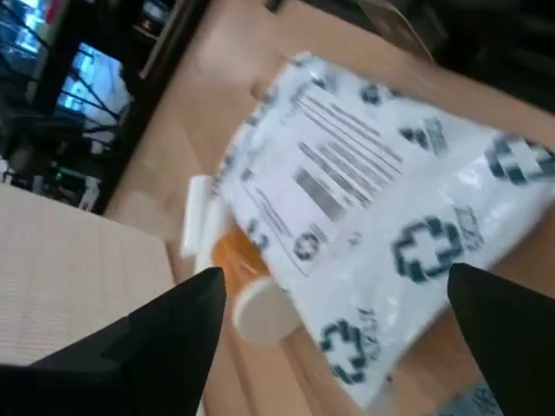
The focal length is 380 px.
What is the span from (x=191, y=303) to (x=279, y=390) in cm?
14.6

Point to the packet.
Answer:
(376, 208)

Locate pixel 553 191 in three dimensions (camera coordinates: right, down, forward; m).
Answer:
(0.083, -0.005, 0.107)

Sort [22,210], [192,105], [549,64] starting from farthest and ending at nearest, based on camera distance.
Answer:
[192,105], [22,210], [549,64]

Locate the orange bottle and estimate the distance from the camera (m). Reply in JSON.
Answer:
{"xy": [244, 288], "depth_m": 0.200}

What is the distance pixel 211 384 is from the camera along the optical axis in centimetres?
25.8

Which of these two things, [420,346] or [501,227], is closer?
[501,227]

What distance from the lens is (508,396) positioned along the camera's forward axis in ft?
0.256

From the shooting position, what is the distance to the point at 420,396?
13.8 centimetres

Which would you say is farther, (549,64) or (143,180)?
(143,180)

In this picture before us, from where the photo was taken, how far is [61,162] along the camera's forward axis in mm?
590

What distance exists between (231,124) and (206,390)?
0.761ft

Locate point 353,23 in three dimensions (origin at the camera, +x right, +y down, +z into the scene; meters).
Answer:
(0.051, -0.123, 0.248)

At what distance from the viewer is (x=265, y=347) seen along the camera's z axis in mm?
225

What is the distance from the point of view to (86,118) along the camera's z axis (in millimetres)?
630

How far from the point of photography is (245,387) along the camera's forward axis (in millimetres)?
227

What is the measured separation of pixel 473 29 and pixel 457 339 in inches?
5.18

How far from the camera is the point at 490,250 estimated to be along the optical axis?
0.109m
